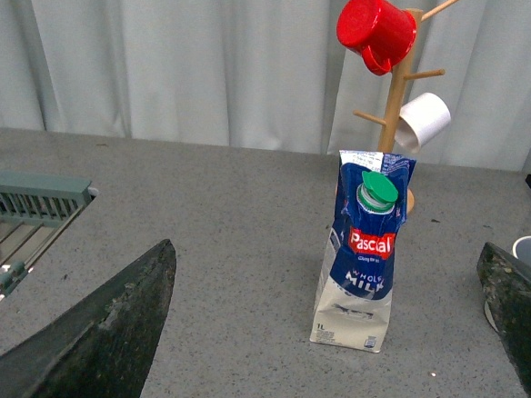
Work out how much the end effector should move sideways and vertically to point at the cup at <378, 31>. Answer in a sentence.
Adjust 9 centimeters to the right and 2 centimeters up.
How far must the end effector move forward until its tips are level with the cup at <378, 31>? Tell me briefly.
35 centimeters more.
